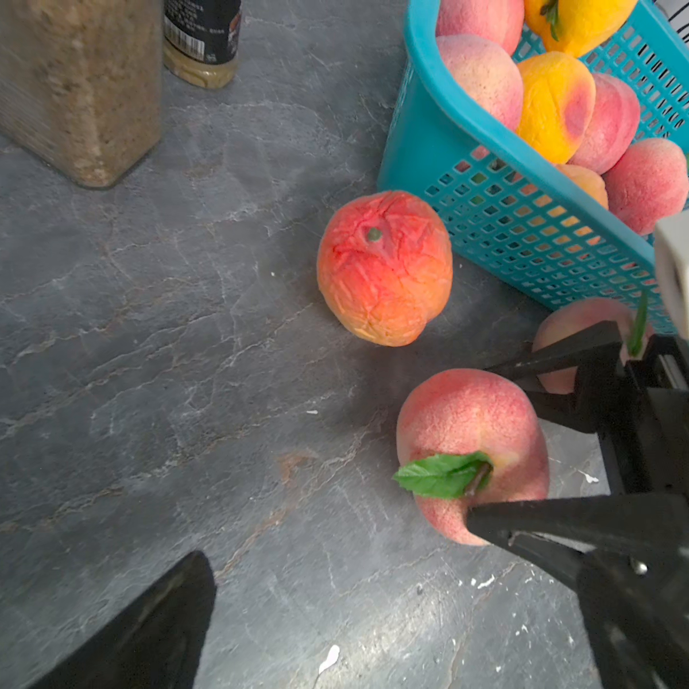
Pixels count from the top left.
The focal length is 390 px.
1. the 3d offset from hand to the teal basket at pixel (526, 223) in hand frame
7.4 cm right; 4.9 cm up; 16.0 cm forward
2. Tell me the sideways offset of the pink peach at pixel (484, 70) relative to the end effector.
5.2 cm right
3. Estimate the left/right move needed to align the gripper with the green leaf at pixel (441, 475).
2.1 cm right
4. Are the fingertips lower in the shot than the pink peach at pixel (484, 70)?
yes
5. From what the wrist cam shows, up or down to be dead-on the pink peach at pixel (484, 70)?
up
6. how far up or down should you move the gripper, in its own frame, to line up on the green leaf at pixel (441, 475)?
3.4 cm down
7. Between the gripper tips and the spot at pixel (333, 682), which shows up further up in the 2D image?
the gripper tips
